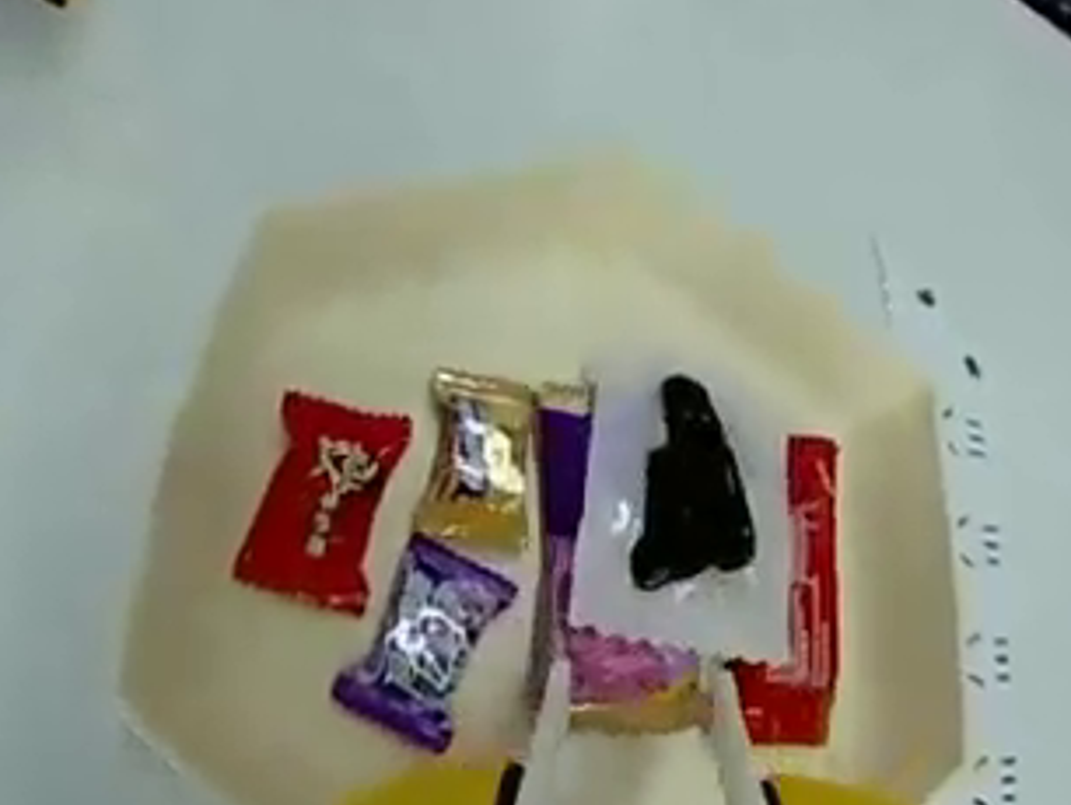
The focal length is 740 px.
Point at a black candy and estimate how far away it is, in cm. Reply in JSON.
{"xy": [680, 484], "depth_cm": 17.3}
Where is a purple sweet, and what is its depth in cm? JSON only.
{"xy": [421, 638], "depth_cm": 15.0}
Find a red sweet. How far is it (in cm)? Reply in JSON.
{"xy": [327, 498], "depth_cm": 15.0}
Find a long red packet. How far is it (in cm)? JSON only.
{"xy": [817, 589], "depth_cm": 18.6}
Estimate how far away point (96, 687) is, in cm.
13.0
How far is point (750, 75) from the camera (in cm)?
30.7
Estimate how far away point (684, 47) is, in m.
0.298
